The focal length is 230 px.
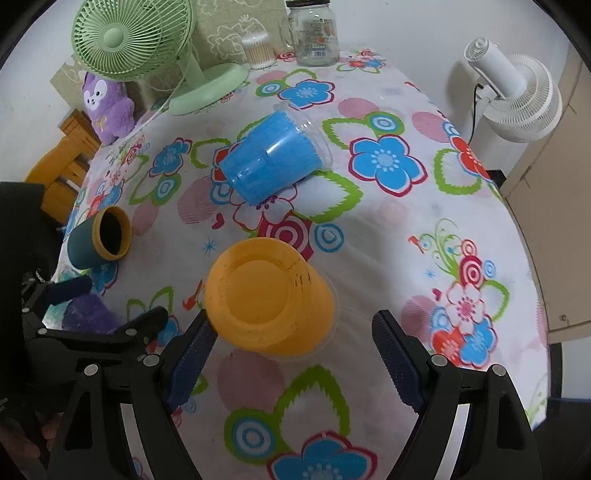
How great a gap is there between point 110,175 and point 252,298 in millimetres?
440

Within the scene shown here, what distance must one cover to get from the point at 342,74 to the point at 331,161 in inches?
8.77

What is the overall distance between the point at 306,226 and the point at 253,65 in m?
0.402

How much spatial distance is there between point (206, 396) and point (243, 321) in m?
0.124

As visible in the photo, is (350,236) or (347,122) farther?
(347,122)

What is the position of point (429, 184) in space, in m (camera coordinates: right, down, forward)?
(0.131, -0.056, 0.196)

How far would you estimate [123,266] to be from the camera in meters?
0.228

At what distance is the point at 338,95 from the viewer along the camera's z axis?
0.919ft

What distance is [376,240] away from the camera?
0.184 meters

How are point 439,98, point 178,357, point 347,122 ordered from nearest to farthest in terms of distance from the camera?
point 178,357 < point 347,122 < point 439,98

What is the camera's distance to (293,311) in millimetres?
94

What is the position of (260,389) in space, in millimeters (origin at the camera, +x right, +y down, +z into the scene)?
(-27, 116, 151)

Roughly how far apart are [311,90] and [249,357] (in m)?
0.352

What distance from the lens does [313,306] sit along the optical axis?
0.104 meters

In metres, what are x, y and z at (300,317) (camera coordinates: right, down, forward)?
(0.002, 0.033, 0.093)

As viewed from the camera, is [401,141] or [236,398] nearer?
[236,398]

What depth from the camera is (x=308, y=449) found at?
0.122 m

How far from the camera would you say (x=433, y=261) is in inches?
6.55

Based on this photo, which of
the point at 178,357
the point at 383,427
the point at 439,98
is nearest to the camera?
the point at 178,357

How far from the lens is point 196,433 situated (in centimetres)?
13.7

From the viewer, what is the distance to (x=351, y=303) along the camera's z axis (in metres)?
0.167

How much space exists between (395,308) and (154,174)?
0.342 m

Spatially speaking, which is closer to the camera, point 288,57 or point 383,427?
point 383,427
